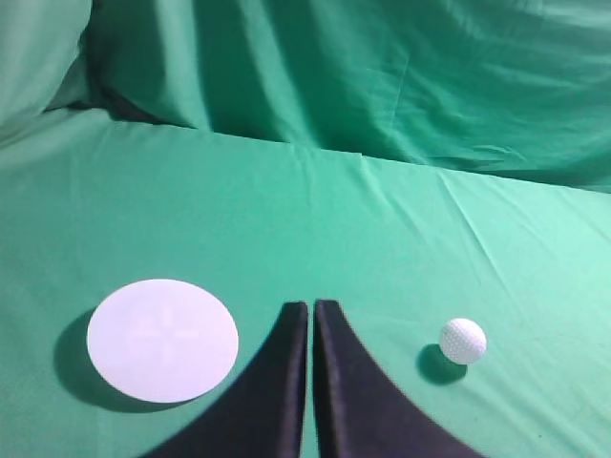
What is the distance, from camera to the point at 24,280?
40.7 cm

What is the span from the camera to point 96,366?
342 mm

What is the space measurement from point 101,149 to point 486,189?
22.61 inches

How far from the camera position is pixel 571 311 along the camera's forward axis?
20.94 inches

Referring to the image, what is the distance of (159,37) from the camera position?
0.65m

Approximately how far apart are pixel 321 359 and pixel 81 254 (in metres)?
0.41

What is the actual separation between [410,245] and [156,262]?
0.30 m

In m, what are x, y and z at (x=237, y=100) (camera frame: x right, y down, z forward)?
(-0.107, -0.175, 0.734)

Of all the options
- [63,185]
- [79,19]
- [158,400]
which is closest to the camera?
[158,400]

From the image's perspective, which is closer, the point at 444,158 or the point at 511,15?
the point at 511,15

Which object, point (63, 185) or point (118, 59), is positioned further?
point (118, 59)

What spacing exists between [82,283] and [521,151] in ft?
2.35

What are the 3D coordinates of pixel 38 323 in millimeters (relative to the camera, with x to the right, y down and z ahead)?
(-211, 88, 374)

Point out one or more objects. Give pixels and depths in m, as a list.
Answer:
- flat white round plate (162, 341): 0.376 m
- ball (464, 341): 0.406 m

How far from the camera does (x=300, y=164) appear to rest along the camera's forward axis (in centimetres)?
69.7

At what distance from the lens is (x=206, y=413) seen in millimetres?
71

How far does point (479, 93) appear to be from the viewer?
754mm

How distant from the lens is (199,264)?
1.542ft
